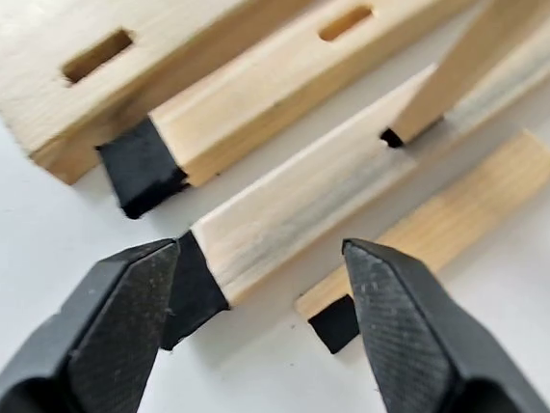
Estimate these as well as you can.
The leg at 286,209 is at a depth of 11.7 cm.
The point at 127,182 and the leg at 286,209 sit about 6.8 cm from each other.
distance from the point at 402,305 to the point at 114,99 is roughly 13.8 cm
